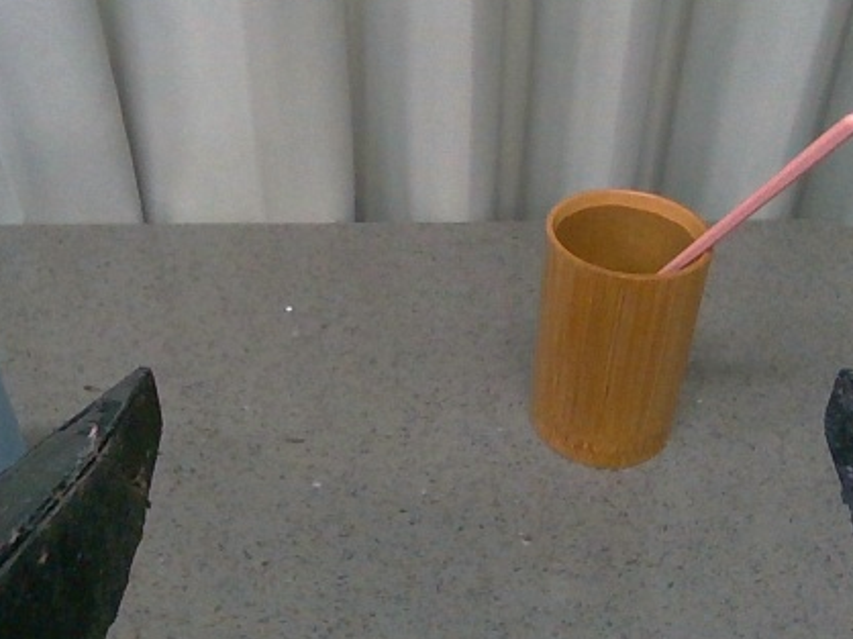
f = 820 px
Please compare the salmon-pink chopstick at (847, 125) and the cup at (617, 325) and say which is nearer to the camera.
The salmon-pink chopstick is closer to the camera.
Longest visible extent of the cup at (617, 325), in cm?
I'd say 14.6 cm.
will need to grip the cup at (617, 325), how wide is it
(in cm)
About 7.6 cm, judging by the image.
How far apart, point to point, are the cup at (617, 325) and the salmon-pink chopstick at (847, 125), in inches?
They're about 5.2 in apart.
